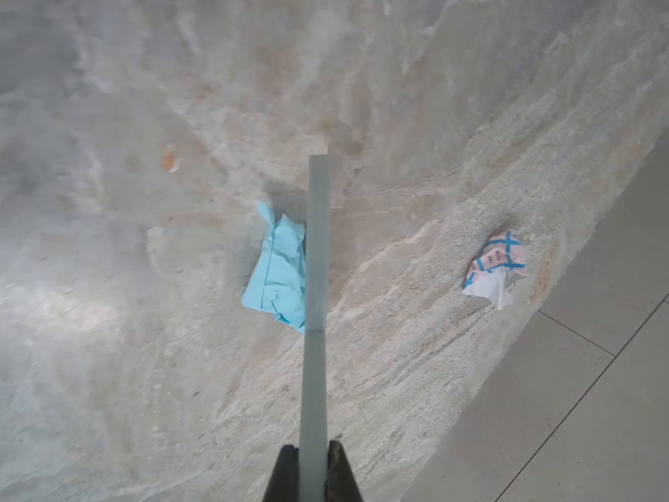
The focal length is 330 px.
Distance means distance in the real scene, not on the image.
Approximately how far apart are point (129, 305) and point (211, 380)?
0.238 ft

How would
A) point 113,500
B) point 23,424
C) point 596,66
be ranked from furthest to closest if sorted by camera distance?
1. point 596,66
2. point 113,500
3. point 23,424

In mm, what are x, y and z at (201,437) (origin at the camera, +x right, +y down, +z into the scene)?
(-97, 128, 220)

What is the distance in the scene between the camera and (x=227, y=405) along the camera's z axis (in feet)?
0.720

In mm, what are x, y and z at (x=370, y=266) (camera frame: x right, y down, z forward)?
(23, 11, 228)

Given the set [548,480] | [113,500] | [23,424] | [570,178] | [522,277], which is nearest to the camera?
[23,424]

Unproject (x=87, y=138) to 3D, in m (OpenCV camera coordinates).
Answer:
(-0.109, -0.046, 0.137)

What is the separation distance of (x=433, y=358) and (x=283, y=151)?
21.7 cm

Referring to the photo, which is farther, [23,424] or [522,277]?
[522,277]

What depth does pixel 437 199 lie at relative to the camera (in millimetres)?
231

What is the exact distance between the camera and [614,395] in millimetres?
325

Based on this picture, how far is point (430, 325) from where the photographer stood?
27.7 centimetres

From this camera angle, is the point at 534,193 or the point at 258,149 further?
the point at 534,193

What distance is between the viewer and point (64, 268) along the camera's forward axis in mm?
149

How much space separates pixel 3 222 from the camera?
0.435ft

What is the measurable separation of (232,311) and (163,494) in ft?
0.509

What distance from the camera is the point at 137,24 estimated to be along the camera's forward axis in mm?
133

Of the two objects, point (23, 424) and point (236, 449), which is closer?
point (23, 424)

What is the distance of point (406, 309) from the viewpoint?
258 millimetres

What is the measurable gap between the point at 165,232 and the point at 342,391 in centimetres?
18.0

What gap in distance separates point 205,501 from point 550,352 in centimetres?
37.5

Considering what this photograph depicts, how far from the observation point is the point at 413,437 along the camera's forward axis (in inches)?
13.04
